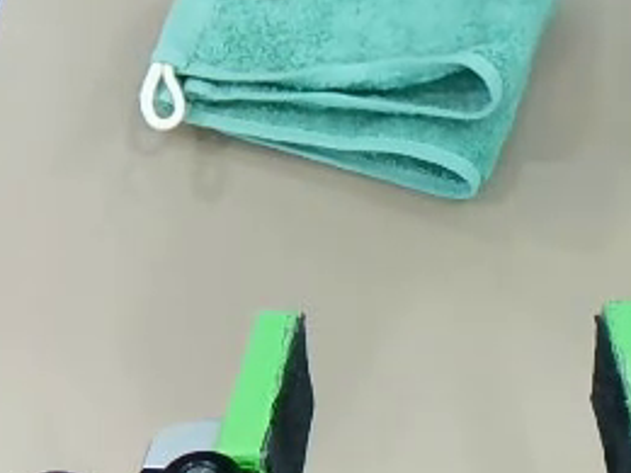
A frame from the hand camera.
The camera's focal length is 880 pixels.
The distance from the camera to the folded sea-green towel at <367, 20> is 41.9 cm.
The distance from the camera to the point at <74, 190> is 40.2 cm.
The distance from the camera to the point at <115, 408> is 35.5 cm.
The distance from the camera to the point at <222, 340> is 36.4 cm.
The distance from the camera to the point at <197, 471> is 10.7 cm.
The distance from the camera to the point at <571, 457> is 32.8 cm.
